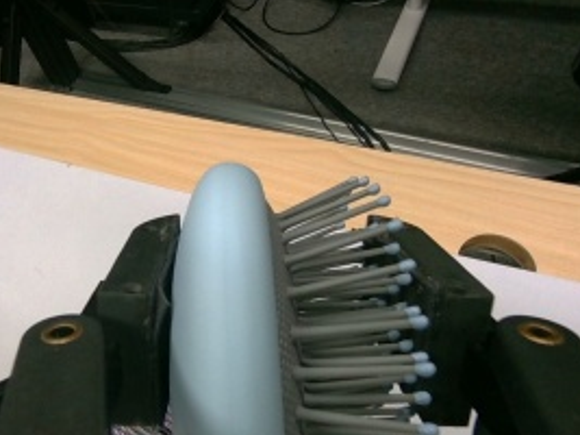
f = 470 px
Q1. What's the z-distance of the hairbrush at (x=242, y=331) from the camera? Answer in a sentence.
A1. I'd say 69mm.

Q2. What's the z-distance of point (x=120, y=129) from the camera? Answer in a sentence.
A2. I'd say 449mm.

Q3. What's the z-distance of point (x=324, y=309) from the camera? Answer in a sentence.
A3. I'd say 92mm.

